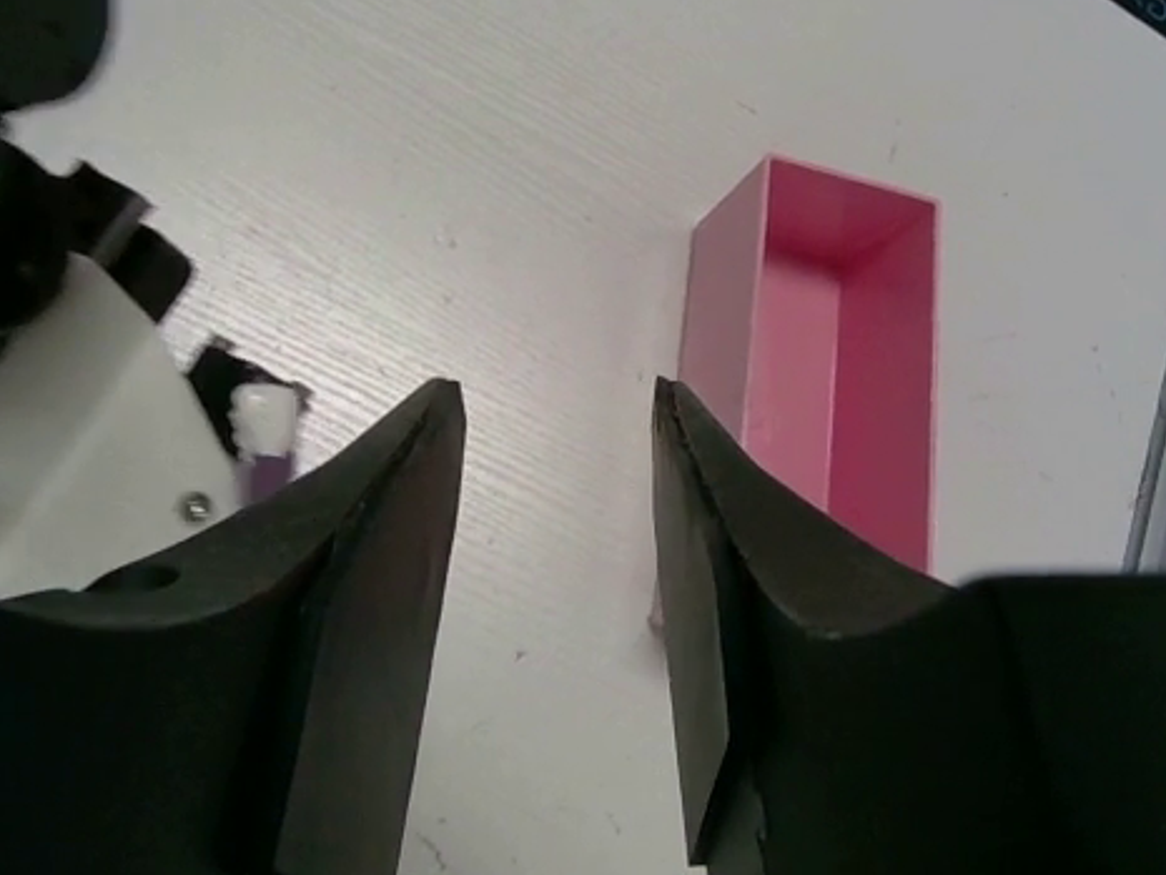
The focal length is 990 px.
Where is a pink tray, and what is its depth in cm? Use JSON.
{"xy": [811, 287], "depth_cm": 42.6}
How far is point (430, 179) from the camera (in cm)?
39.4
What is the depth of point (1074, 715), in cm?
3.1
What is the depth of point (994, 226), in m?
0.472
